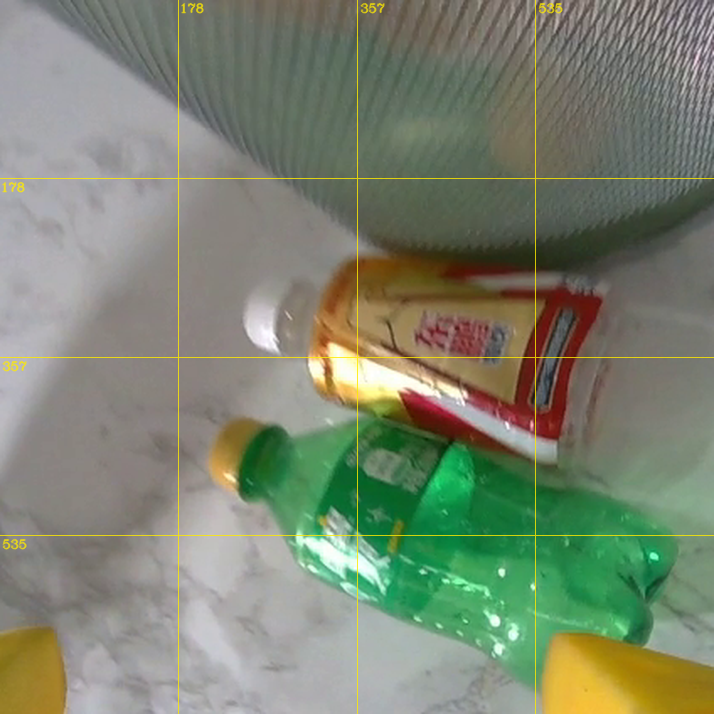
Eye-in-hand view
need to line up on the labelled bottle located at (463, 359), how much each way Right 0.048 m, then up 0.002 m.
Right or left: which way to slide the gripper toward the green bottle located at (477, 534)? Right.
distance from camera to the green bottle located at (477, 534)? Approximately 0.197 m.
